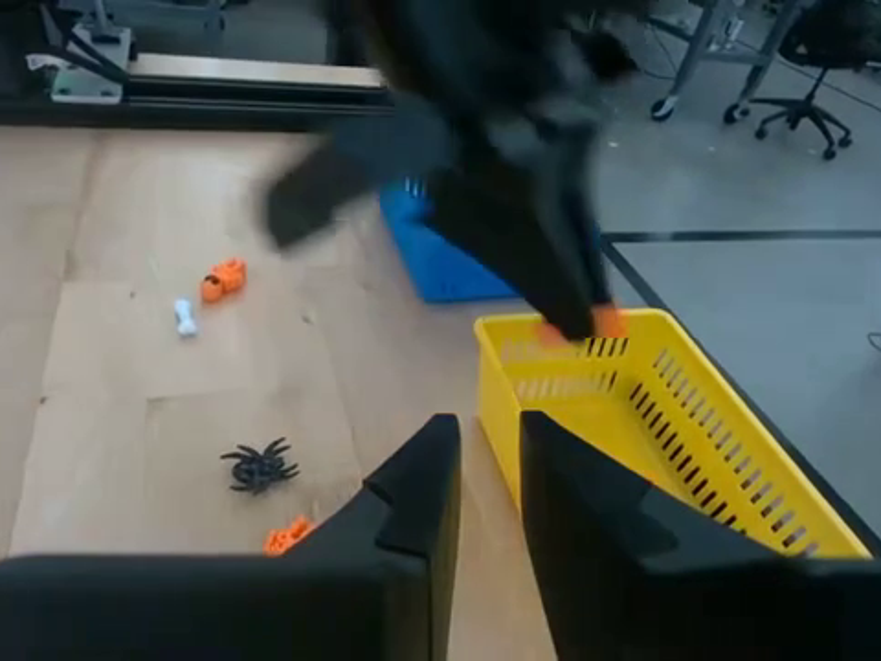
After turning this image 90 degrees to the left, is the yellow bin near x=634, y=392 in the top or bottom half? Top.
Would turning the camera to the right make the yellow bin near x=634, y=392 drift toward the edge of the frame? No.
